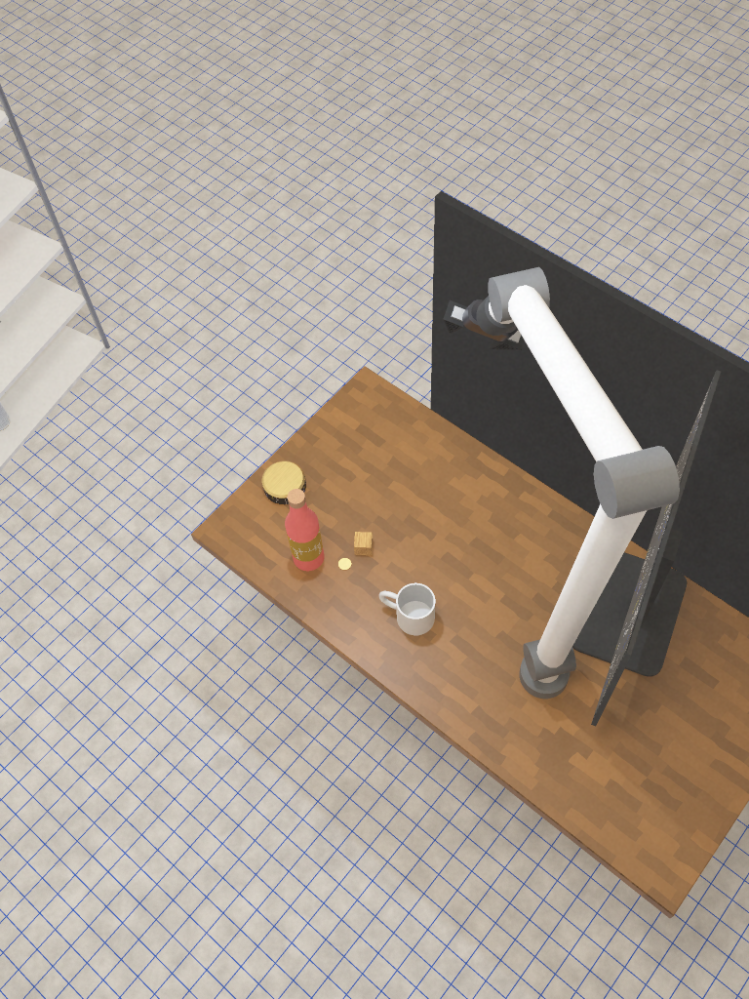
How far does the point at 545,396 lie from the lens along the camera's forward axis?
2.238 m

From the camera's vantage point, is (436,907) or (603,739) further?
(436,907)

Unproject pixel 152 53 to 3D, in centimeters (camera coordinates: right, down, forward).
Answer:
(-84.2, -169.3, 384.2)

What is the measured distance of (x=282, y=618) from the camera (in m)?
2.664

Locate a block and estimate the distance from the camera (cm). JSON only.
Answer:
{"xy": [363, 543], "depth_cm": 190.7}

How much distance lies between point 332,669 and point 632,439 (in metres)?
1.587

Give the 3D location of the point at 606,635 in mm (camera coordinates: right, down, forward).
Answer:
(417, 245, 1822)

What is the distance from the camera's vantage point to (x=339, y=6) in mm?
3943

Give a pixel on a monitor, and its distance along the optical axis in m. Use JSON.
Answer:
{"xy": [623, 585], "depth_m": 1.869}

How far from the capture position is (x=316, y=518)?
181.0 centimetres

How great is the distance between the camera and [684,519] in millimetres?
2213

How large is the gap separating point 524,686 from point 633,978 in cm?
88.8

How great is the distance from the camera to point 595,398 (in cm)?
119.7

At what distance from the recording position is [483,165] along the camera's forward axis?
347.7 centimetres

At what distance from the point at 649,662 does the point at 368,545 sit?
54.9 centimetres

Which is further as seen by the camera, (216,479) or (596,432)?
(216,479)

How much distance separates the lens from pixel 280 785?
2445mm

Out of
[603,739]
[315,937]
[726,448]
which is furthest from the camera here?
[315,937]

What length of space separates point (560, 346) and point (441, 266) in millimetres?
919
